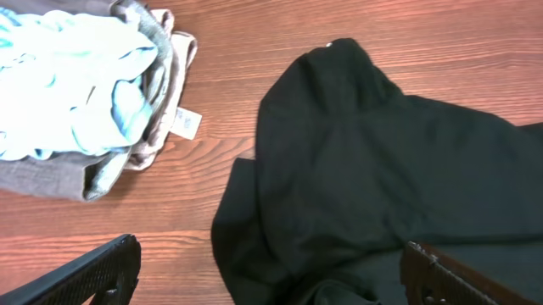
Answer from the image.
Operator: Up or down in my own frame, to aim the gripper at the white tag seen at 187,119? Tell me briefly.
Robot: Move down.
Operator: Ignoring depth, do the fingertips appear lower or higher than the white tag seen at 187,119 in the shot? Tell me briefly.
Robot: The fingertips are lower in the shot.
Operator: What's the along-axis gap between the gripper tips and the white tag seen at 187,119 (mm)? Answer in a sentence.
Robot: The forward offset of the white tag seen at 187,119 from the gripper's fingertips along the gripper's axis is 301 millimetres.
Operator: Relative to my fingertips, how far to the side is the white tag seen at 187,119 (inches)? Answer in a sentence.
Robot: To be in line with the white tag seen at 187,119, the fingertips should slide 4.7 inches to the left.
